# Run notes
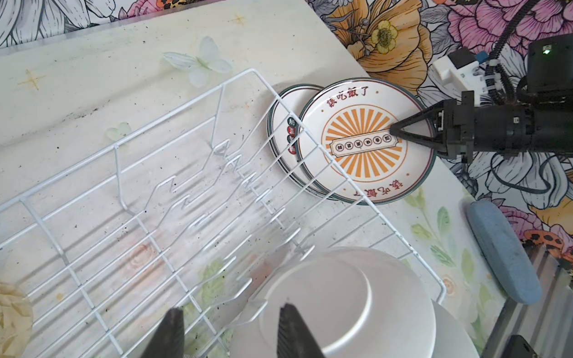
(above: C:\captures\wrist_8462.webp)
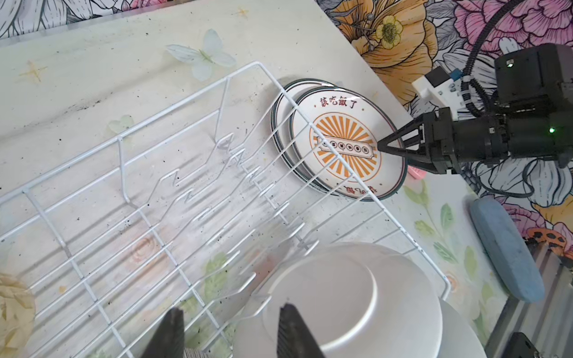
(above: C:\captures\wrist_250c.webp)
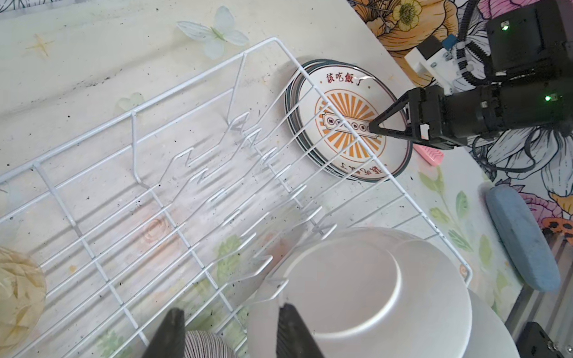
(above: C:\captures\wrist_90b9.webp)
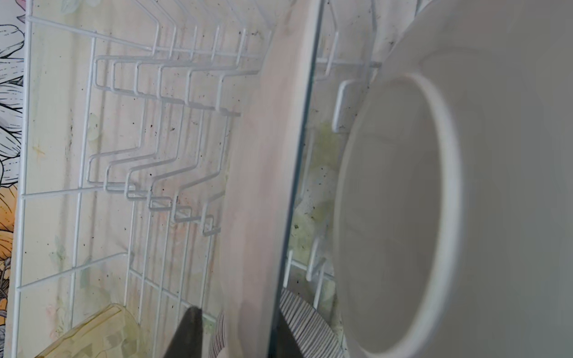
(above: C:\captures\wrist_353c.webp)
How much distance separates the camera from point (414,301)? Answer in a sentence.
It's 10.8 cm away.
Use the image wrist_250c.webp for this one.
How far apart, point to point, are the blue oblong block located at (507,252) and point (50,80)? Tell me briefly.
Close to 74.2 cm.
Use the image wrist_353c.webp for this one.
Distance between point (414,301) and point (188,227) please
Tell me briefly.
About 25.2 cm apart.
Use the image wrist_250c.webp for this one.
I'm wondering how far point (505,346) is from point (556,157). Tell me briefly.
Around 28.2 cm.
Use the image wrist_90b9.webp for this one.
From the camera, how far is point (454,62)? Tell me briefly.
Roughly 45.4 cm.
